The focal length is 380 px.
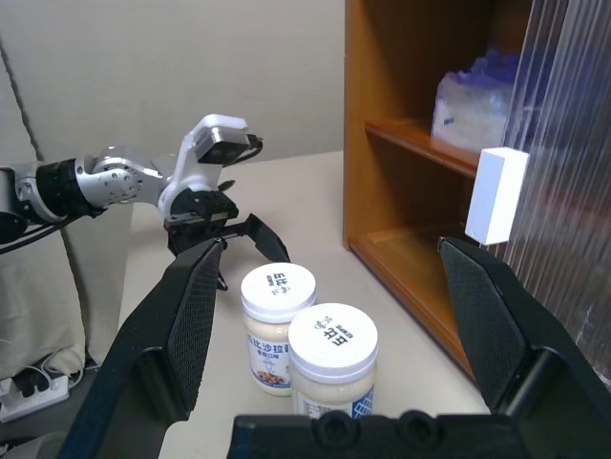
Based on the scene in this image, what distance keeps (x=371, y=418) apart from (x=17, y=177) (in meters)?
0.445

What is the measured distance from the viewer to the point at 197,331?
8.4 cm

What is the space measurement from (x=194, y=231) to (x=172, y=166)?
0.091m

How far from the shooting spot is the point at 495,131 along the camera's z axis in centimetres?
27.0

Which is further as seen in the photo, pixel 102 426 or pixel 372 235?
pixel 372 235

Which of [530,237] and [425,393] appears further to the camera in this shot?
[425,393]

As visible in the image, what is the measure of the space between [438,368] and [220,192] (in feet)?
0.822

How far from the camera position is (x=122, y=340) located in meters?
0.068

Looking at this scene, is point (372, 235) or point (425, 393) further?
point (372, 235)

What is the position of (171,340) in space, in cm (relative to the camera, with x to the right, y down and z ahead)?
(-2.4, 2.1, 6.9)

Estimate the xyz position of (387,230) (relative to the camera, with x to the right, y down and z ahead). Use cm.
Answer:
(10.6, 0.2, 46.3)

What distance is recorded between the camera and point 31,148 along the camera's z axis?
90.6 cm

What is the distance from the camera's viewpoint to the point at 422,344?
1.112 ft

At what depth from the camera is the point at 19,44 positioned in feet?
2.769

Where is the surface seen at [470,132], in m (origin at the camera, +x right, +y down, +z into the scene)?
(0.131, -0.075, 0.290)

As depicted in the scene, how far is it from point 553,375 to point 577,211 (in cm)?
17.2

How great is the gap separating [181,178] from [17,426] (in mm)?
1093

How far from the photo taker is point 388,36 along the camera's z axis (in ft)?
1.189

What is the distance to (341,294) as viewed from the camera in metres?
0.409

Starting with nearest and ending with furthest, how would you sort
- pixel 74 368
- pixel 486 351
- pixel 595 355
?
pixel 486 351
pixel 595 355
pixel 74 368

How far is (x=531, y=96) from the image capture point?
0.677ft

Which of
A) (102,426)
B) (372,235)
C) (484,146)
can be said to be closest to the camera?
(102,426)

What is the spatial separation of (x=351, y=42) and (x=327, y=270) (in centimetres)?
24.4
